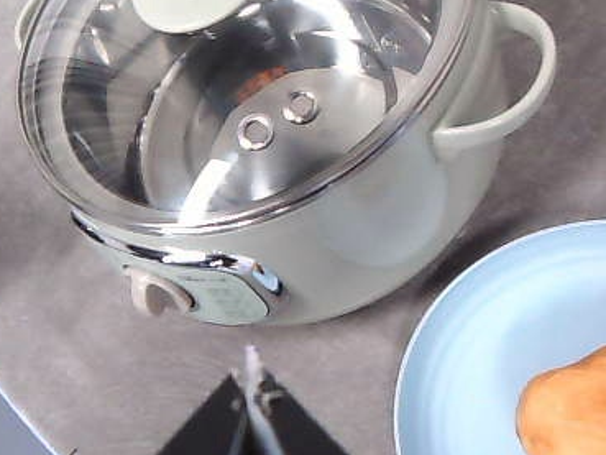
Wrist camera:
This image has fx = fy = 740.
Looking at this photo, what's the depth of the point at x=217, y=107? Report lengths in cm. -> 48.7
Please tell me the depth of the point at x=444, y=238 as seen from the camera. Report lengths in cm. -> 38.6
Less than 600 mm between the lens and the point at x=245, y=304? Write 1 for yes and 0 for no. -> 1
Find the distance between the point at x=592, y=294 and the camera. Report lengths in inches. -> 15.0
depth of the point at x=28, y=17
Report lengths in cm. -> 42.6
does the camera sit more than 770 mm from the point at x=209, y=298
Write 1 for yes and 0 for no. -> 0
